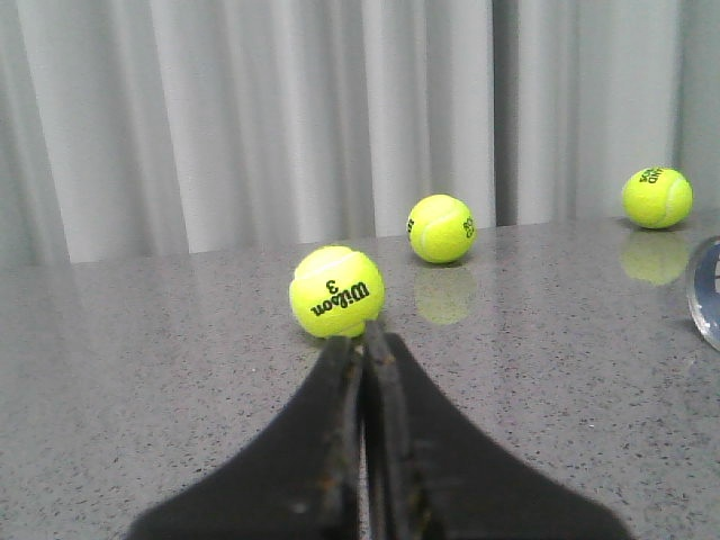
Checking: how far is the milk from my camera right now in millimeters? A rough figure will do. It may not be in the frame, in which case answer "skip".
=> skip
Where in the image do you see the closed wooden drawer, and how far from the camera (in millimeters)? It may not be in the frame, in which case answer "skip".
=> skip
